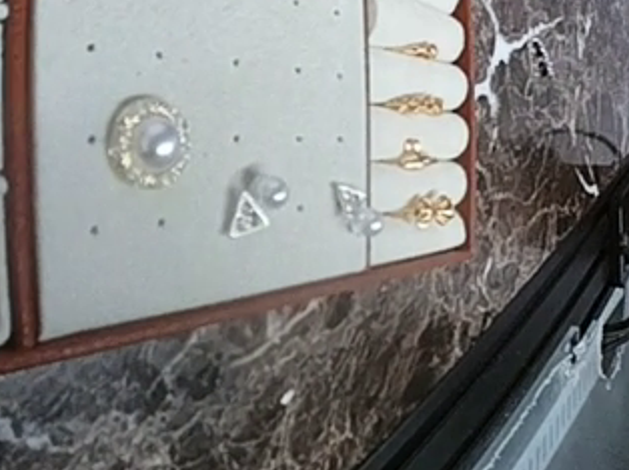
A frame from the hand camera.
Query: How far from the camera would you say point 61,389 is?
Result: 4.9 in
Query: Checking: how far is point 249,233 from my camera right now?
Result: 5.2 in
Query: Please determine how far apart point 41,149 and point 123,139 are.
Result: 0.6 in
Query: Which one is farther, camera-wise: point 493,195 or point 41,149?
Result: point 493,195
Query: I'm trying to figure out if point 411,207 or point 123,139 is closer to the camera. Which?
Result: point 123,139
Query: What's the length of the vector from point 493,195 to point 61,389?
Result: 8.1 in
